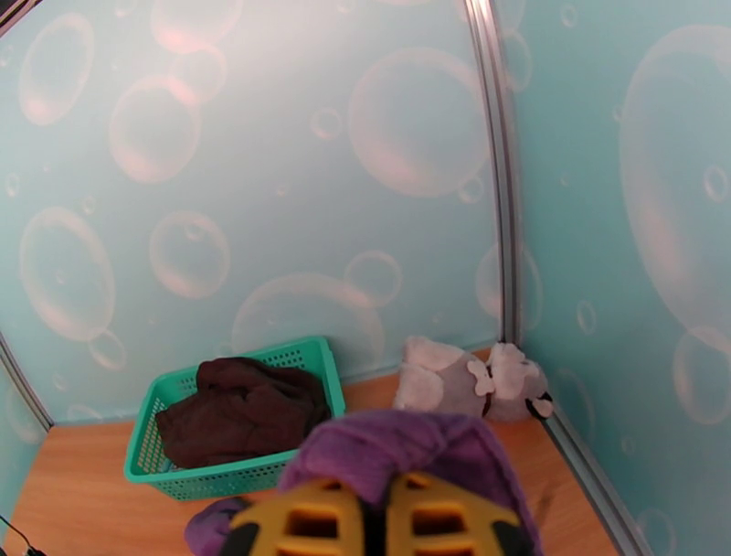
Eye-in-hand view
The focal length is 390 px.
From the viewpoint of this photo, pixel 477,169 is 60 cm away.
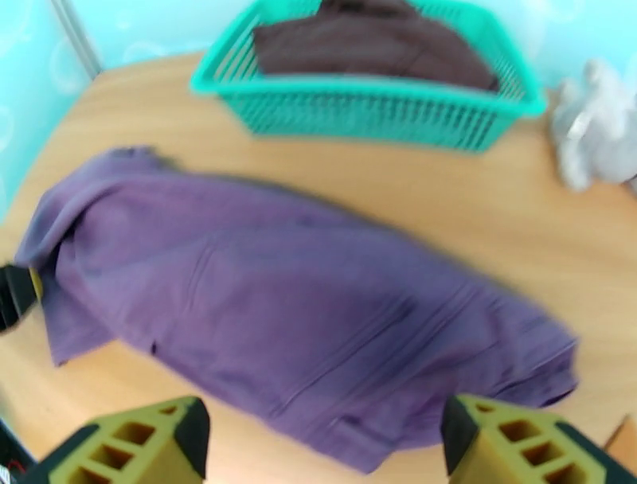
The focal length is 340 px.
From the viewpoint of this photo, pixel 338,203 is 32 cm away.
